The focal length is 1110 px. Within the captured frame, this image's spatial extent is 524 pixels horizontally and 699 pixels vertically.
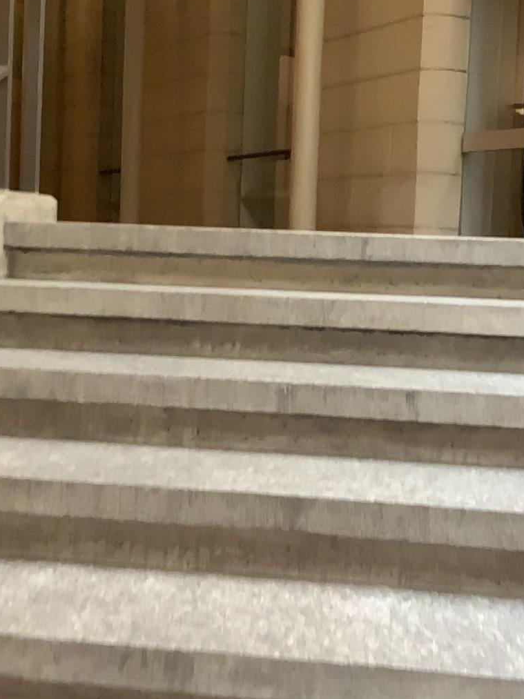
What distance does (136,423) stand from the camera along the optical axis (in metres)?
2.29

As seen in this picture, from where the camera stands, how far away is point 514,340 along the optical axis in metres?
2.45

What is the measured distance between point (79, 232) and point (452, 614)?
1.58m

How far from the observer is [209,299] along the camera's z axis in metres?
2.57

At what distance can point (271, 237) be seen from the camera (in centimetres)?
289

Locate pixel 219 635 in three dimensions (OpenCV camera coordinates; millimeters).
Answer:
(-62, 428, 1687)

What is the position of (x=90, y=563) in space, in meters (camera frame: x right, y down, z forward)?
(-0.29, 0.36, 1.93)

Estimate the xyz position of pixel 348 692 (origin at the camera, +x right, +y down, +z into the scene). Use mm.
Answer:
(123, 481, 1573)

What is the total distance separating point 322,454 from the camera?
214 centimetres

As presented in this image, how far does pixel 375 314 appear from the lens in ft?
8.29

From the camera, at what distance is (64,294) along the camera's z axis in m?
2.65

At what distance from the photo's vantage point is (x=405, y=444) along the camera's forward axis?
217 centimetres

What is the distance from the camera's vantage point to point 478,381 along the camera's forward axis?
2.24 meters
